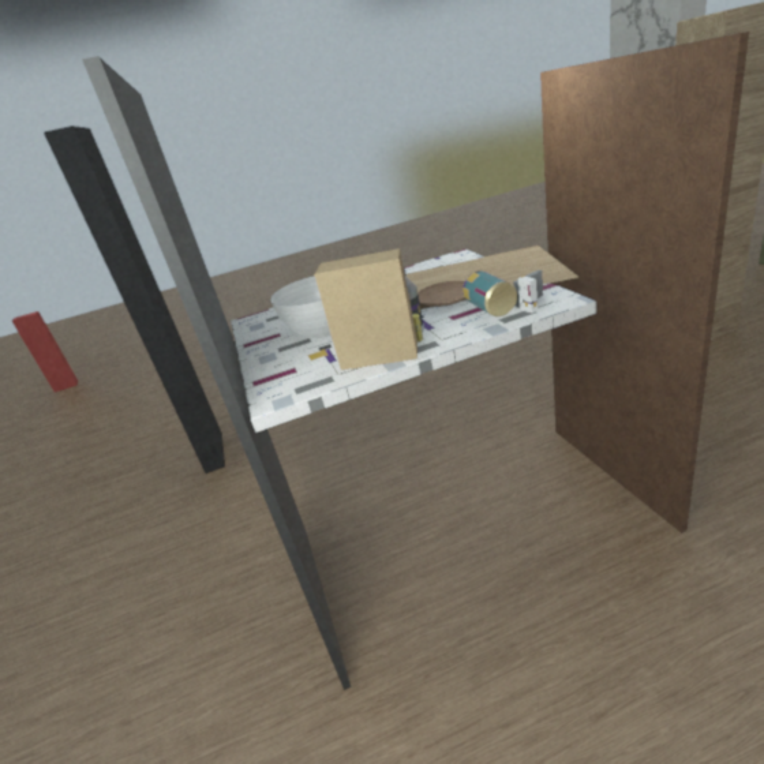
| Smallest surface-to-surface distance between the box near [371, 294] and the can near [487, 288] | 0.156 meters |
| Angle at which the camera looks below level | 29 deg |
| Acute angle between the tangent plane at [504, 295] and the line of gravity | 0 deg |
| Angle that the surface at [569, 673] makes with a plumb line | 90 deg |
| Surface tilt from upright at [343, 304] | 0 deg |
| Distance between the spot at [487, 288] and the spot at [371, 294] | 0.266 meters |
